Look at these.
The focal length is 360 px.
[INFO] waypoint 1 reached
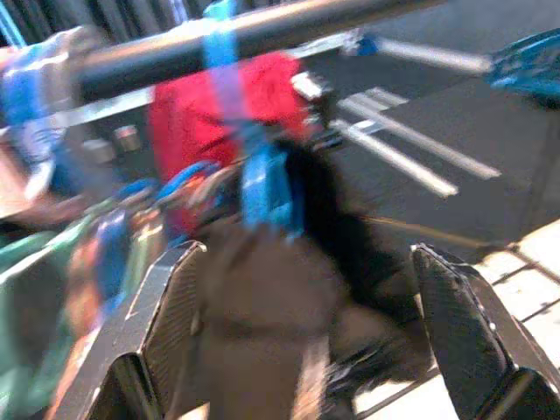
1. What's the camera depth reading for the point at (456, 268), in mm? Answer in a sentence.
The camera is 88 mm from the point at (456, 268).
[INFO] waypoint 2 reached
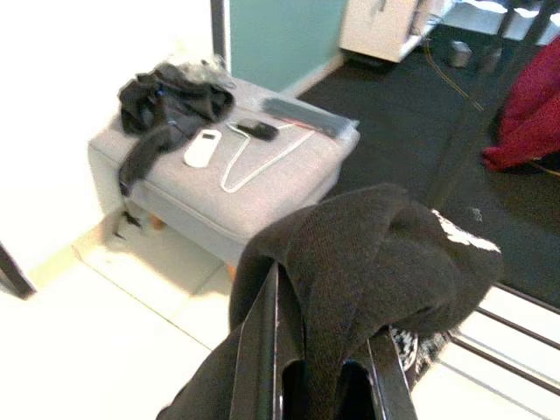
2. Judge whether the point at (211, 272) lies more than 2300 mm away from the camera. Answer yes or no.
no
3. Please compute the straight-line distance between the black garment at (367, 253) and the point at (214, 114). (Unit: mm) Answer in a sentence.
It comes to 896 mm.
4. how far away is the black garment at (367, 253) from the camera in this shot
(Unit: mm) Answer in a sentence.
The camera is 78 mm from the black garment at (367, 253).
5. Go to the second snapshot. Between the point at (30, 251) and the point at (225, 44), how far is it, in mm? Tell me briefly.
About 865 mm, straight-line.
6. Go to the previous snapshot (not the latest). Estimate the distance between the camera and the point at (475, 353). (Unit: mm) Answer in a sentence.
I'd say 75 mm.
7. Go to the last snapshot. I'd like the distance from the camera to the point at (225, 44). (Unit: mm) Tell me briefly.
About 1213 mm.
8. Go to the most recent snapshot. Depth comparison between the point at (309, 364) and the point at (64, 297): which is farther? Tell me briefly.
The point at (64, 297), by depth.
